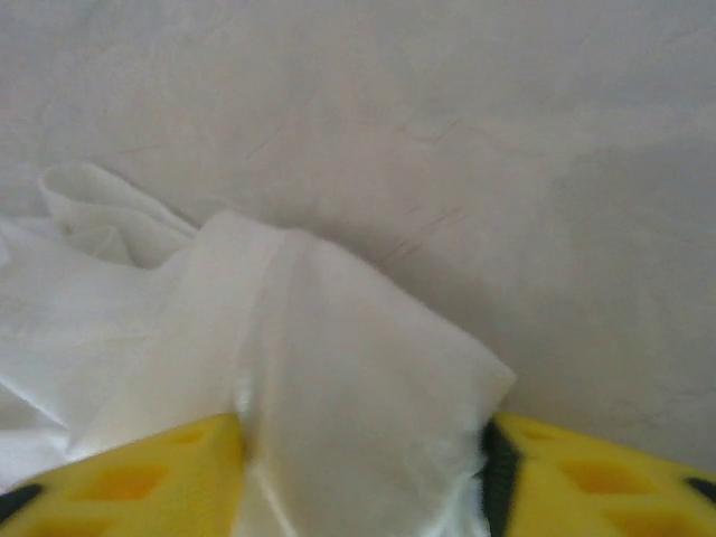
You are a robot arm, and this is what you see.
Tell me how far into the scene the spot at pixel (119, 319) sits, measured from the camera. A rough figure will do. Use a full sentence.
The estimated depth of the spot at pixel (119, 319) from the camera is 13 centimeters.

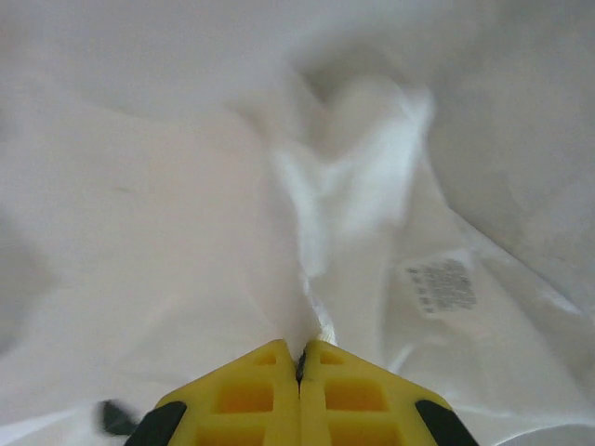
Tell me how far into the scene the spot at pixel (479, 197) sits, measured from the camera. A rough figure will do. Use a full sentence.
The estimated depth of the spot at pixel (479, 197) from the camera is 15 centimeters.

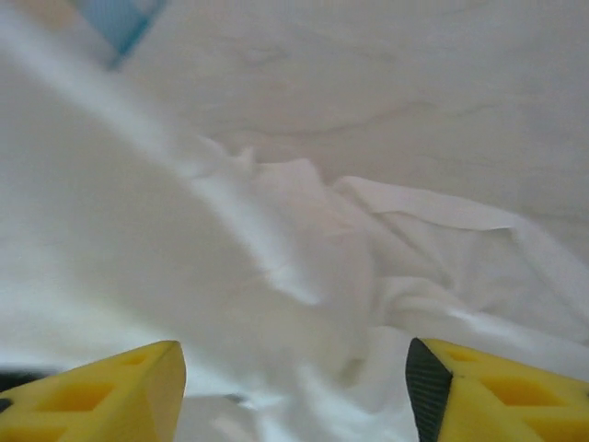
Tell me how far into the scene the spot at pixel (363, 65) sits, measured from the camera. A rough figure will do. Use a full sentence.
The estimated depth of the spot at pixel (363, 65) from the camera is 40 centimeters.

